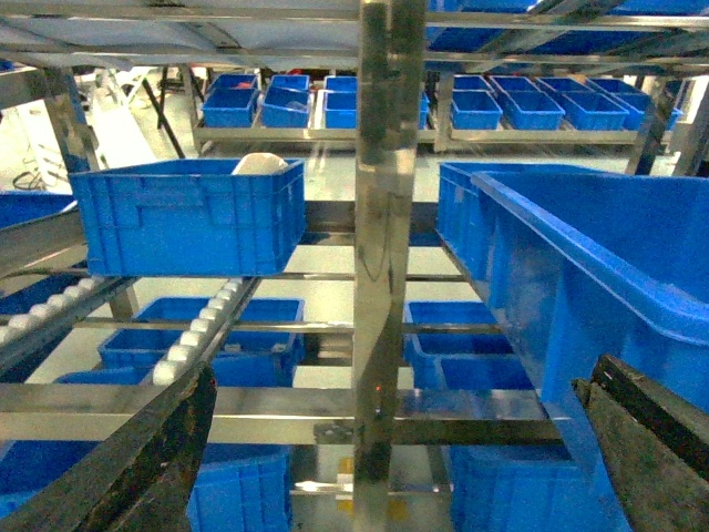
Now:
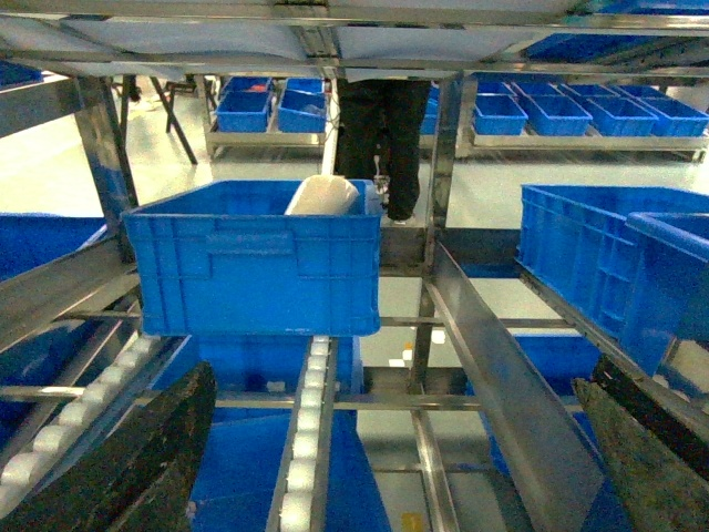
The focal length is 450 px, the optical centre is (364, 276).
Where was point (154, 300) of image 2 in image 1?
[96, 247]
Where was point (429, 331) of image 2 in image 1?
hidden
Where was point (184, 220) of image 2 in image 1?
[116, 179]
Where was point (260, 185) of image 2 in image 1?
[208, 163]
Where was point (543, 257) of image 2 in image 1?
[449, 223]
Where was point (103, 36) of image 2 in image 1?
[42, 29]
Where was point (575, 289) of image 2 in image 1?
[461, 245]
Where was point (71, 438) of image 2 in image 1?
[15, 336]
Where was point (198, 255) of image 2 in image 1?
[129, 208]
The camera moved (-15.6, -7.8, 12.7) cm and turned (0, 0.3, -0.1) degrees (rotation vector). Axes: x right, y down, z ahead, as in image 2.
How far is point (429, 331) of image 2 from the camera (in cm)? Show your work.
In image 1: hidden, so can't triangulate
Estimated depth ≈ 107.5 cm
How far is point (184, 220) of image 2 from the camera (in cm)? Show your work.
In image 1: (116, 179)
Lens distortion: small
Without the rotation = (116, 179) rotated by (0, -0.3, 0.1) degrees = (113, 178)
Parallax in x = 113 - 184 = -71 px
Pixels from centre = 113 - 364 = -251 px
Depth = (focal length × move right - pixels from centre × move ahead) / parallax = (450 × (-15.6) - (-251) × 12.7) / (-71) = (-7020 - (-3187.7)) / (-71) = -3832.3 / (-71) = 54.0 cm
